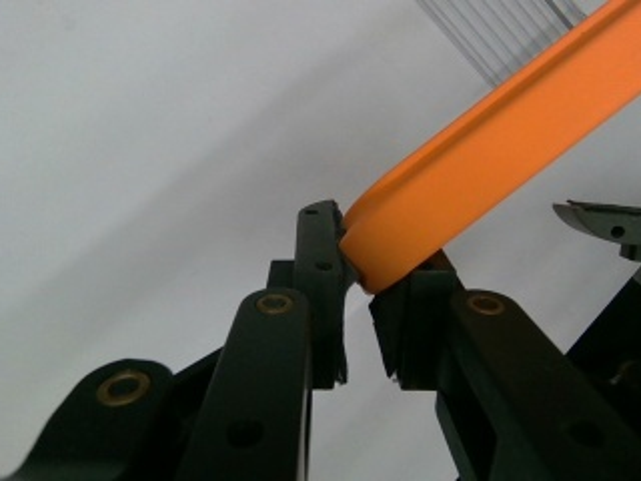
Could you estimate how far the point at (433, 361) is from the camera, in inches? Around 3.4 inches
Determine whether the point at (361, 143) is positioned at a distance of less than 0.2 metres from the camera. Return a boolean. False
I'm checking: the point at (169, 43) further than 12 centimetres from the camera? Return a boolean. True
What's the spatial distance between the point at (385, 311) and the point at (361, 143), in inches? Around 7.8 inches
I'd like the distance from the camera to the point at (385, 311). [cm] Around 9.2 centimetres
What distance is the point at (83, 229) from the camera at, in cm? Around 24.5 centimetres
